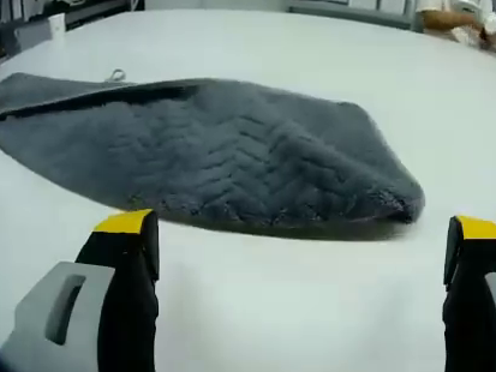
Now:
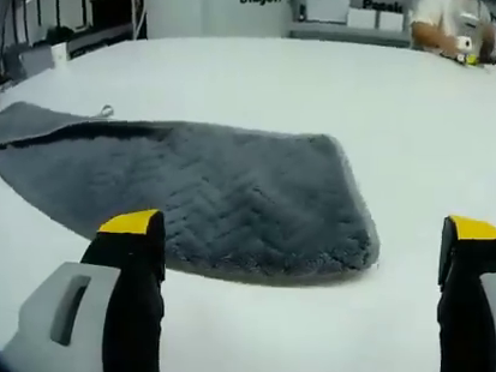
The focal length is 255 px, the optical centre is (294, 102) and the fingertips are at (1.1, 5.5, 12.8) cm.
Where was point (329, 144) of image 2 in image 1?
[357, 109]
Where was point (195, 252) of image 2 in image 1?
[249, 210]
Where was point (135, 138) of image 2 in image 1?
[153, 101]
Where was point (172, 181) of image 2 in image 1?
[207, 139]
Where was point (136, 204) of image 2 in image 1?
[168, 166]
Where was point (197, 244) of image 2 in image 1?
[251, 200]
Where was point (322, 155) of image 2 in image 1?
[354, 118]
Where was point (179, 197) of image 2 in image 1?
[218, 155]
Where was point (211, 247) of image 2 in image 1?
[266, 203]
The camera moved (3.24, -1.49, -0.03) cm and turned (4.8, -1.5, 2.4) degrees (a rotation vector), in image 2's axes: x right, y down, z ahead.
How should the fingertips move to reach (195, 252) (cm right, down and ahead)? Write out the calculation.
In image 1: (249, 210)
Lens distortion: too large to triangulate
Depth ≈ 13.5 cm
Right of the camera ≈ -6.5 cm
Down from the camera ≈ 9.8 cm
From the fingertips = (right, down, depth) − fingertips = (-6.5, 9.8, 13.5) − (1.1, 5.5, 12.8) = (-7.6, 4.3, 0.7) cm
Would closing now pinch that exact spot? no
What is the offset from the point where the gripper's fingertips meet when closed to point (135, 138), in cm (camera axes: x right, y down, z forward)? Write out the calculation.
In image 1: (153, 101)
Lens distortion: too large to triangulate
Depth ≈ 25.5 cm
Right of the camera ≈ -18.8 cm
Down from the camera ≈ 4.3 cm
From the fingertips = (right, down, depth) − fingertips = (-18.8, 4.3, 25.5) − (1.1, 5.5, 12.8) = (-19.9, -1.2, 12.7) cm
Would closing now pinch that exact spot? no
